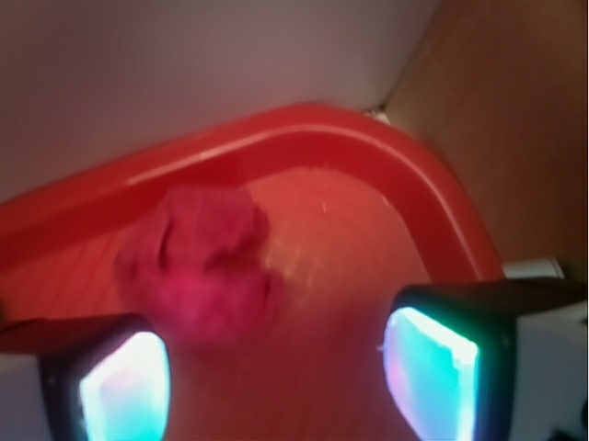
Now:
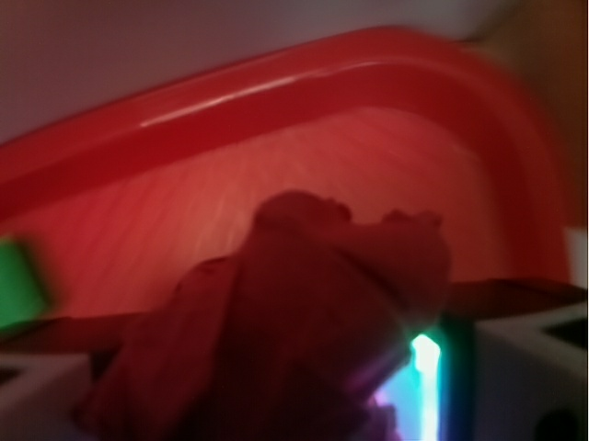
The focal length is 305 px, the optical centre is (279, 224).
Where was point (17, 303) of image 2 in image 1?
out of view
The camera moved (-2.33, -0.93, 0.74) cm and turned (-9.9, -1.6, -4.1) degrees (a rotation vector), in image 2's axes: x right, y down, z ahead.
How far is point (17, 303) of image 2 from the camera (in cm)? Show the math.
Match in image 1: out of view, so can't triangulate
Depth by eye ≈ 9.3 cm
